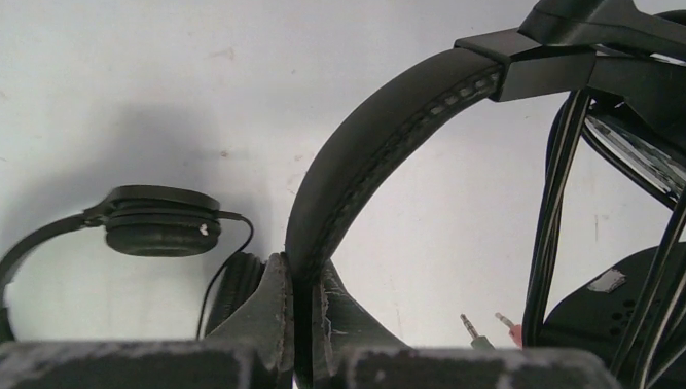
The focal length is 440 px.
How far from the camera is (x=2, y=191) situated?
27.0 cm

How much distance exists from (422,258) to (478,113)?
0.129m

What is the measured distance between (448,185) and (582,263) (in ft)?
0.507

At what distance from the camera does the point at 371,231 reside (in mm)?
349

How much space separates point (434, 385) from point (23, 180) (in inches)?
12.78

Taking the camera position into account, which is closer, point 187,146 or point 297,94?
point 187,146

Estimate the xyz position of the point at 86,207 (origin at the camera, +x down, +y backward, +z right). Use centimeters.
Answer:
(0.9, -28.6, -17.3)

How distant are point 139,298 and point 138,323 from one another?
0.058 ft

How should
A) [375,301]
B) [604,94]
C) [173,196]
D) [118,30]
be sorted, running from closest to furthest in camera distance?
1. [604,94]
2. [173,196]
3. [118,30]
4. [375,301]

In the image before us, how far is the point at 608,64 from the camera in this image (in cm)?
11.5

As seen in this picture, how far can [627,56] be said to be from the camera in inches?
4.56

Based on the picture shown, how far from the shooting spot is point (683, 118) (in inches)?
5.02

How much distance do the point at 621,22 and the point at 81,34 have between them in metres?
0.304

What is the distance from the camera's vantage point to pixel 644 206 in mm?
434

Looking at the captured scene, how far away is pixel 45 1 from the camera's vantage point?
0.910 feet

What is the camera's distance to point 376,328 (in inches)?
3.40

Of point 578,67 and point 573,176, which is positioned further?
point 573,176

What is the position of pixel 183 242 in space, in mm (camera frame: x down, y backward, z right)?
(27, -246, -91)

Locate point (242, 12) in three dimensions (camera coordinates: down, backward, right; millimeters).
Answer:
(-130, -316, -73)

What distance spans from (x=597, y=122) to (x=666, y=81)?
25 mm

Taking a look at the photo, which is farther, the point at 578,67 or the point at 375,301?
the point at 375,301

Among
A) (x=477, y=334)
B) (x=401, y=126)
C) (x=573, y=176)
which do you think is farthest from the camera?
(x=573, y=176)

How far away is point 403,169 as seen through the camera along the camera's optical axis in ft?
1.172
